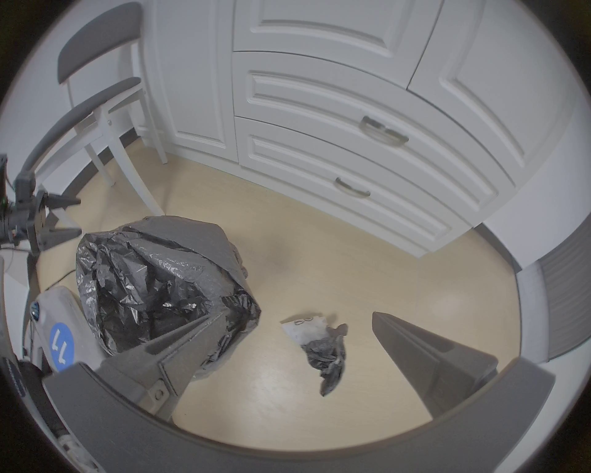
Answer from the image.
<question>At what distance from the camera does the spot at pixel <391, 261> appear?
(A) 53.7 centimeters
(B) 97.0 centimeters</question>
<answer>(A)</answer>
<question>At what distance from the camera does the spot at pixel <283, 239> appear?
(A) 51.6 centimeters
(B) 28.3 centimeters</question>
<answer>(A)</answer>
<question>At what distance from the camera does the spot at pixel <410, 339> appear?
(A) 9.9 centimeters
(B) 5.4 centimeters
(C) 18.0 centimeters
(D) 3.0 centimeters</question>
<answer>(B)</answer>
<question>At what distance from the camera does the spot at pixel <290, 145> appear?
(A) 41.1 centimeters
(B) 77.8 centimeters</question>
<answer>(A)</answer>
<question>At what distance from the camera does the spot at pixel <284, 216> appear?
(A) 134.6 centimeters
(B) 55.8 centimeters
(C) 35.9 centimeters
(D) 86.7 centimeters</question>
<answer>(B)</answer>
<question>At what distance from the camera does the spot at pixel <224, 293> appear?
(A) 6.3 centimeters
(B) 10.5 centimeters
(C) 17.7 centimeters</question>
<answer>(C)</answer>
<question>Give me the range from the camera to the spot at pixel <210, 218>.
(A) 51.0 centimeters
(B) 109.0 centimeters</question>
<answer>(A)</answer>
